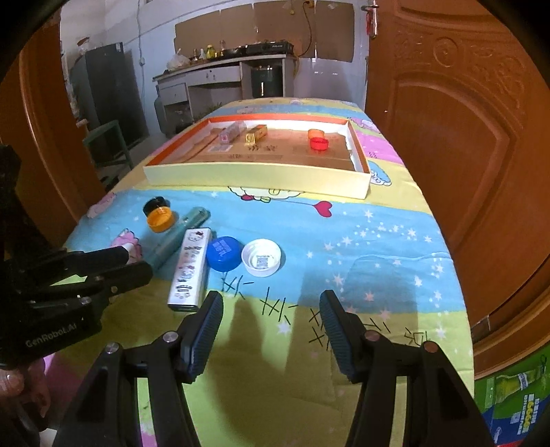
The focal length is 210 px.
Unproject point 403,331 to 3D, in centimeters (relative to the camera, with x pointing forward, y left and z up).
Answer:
(12.3, -9.6, -6.8)

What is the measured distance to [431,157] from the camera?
1.402ft

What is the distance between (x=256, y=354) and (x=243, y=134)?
14.84 inches

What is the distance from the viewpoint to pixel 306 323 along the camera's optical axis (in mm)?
137

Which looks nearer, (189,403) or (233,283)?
(189,403)

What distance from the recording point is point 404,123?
0.500 metres

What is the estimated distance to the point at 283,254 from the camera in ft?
0.585

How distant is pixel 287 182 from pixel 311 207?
41mm

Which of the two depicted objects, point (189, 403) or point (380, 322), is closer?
point (189, 403)

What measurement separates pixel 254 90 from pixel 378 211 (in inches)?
66.50

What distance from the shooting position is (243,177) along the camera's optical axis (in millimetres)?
236

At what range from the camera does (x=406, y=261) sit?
0.164 m

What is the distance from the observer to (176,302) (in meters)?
0.140

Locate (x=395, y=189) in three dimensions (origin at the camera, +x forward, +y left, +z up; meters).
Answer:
(0.240, -0.161, 0.067)

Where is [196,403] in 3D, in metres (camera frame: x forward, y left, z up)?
(0.098, 0.049, -0.105)

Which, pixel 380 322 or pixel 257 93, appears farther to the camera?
pixel 257 93

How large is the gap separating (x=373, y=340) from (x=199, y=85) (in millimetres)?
2073

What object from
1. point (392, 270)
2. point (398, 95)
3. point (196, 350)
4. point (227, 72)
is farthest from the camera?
point (227, 72)

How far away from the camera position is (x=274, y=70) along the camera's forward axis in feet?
4.077

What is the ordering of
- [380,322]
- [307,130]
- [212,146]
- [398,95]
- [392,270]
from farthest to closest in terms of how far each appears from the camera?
[398,95], [307,130], [212,146], [392,270], [380,322]

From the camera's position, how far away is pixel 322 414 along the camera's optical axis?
3.66 inches

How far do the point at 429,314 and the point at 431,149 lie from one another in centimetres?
52.7

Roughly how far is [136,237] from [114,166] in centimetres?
182.3
